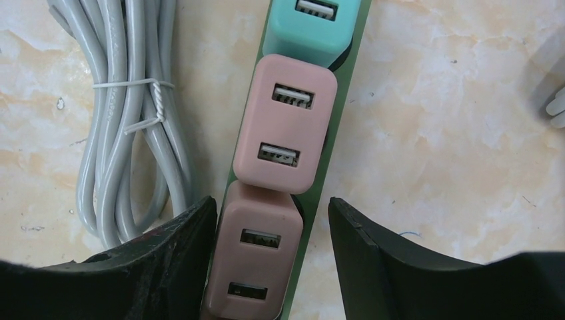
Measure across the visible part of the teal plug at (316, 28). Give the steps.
Real size ≈ 2.5 cm
Opposite edges: (269, 19), (352, 35)
Size in the image = √((352 − 269)² + (35 − 19)²) = 85 px
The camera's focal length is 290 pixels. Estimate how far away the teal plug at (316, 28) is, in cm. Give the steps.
Distance from the camera = focal length × real size ÷ size in the image = 290 × 2.5 ÷ 85 = 8.5 cm
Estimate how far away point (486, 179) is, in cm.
18.1
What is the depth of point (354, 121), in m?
0.168
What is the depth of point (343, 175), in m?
0.171
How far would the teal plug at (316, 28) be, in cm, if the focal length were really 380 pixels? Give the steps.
Distance from the camera = focal length × real size ÷ size in the image = 380 × 2.5 ÷ 85 = 11.2 cm
